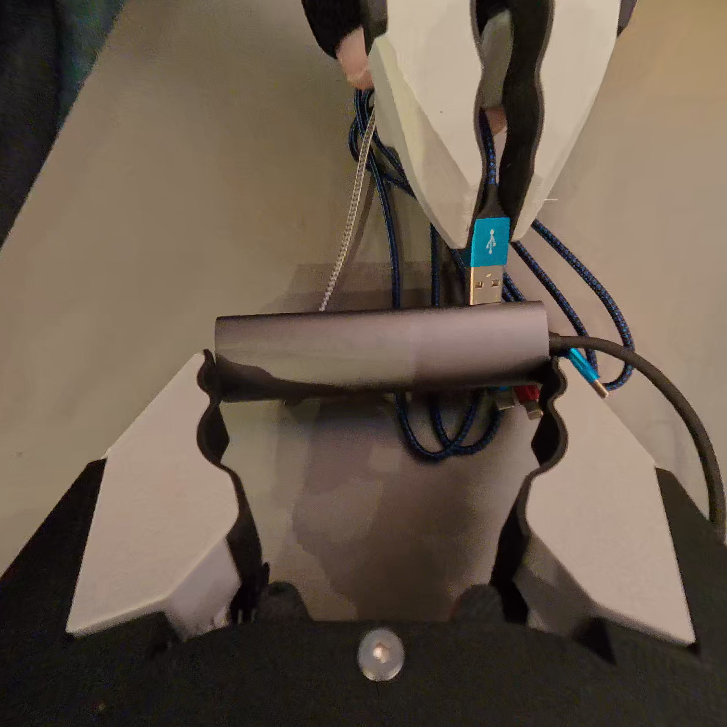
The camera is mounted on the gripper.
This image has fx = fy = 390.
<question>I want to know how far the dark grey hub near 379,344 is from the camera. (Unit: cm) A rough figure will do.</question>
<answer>Approximately 13 cm.</answer>
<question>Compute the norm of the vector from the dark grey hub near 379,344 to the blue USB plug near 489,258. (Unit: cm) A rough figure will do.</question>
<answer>Approximately 4 cm.</answer>
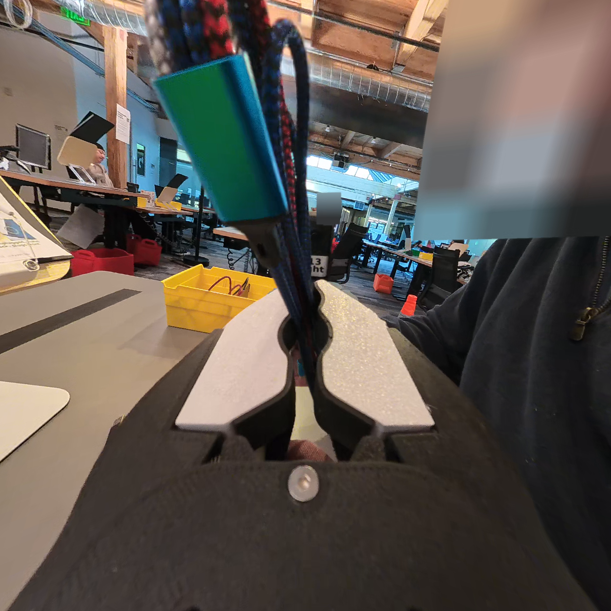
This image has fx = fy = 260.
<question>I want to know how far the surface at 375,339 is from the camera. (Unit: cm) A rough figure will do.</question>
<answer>Approximately 9 cm.</answer>
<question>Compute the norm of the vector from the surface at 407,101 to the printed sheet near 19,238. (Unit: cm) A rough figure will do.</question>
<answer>Approximately 426 cm.</answer>
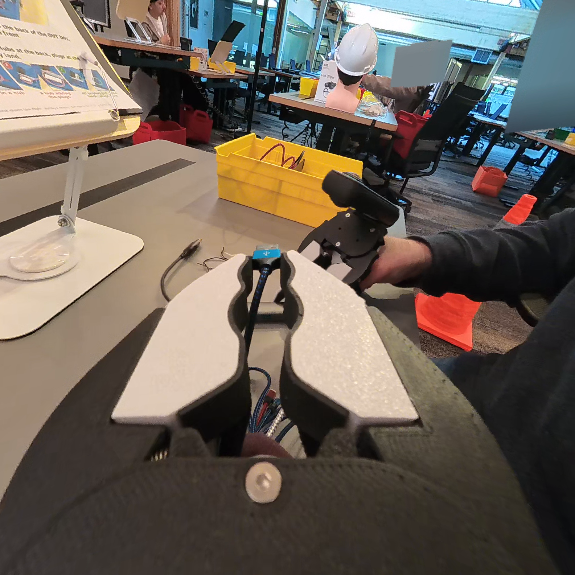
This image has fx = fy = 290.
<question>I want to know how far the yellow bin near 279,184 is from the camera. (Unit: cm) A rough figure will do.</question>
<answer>Approximately 56 cm.</answer>
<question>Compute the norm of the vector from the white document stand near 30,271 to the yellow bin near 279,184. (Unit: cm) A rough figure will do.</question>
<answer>Approximately 42 cm.</answer>
